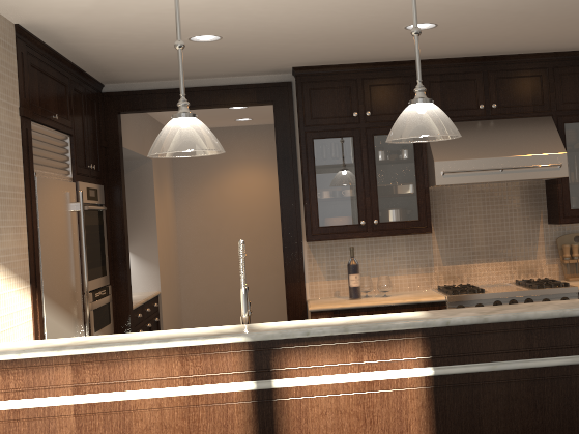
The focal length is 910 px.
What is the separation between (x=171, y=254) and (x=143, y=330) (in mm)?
1986

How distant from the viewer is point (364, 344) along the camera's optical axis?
3.52 meters

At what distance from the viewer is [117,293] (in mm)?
6820

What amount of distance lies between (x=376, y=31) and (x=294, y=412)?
2.68 m

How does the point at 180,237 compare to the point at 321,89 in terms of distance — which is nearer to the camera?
the point at 321,89

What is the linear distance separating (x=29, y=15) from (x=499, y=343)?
8.97 feet

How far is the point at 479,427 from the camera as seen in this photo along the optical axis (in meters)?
3.52

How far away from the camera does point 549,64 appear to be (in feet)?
21.4

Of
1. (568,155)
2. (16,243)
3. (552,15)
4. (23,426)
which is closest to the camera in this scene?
(23,426)

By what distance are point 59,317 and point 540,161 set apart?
10.9ft

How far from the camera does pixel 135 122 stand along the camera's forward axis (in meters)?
7.94

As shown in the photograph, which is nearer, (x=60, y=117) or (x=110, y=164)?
(x=60, y=117)

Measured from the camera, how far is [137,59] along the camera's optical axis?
5.87 m

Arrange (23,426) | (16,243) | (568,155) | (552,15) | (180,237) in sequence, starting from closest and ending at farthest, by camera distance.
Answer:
(23,426), (16,243), (552,15), (568,155), (180,237)

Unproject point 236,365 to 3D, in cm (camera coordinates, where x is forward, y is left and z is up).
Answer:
(352, 20, -56)

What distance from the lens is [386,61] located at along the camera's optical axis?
6.51m

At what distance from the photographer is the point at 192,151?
3937 mm

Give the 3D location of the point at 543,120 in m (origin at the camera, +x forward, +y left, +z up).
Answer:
(6.49, -1.83, 0.69)

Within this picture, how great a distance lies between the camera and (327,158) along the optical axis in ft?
21.4

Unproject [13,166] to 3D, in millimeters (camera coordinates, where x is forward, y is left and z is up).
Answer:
(4535, 1336, 248)

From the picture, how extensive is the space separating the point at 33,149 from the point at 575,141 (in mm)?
3778

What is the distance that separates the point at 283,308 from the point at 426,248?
3.78 metres

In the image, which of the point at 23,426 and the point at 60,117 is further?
the point at 60,117
